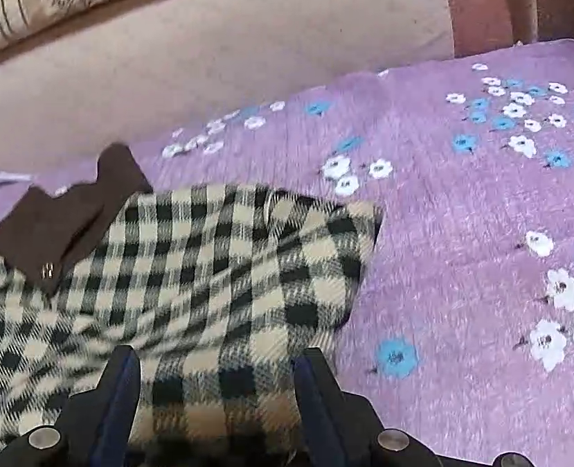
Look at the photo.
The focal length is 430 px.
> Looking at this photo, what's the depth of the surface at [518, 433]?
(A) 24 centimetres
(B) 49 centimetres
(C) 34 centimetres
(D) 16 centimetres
D
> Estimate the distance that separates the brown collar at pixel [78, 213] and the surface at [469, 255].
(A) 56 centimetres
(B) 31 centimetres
B
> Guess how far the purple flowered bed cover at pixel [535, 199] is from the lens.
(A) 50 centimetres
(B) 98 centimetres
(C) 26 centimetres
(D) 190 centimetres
C
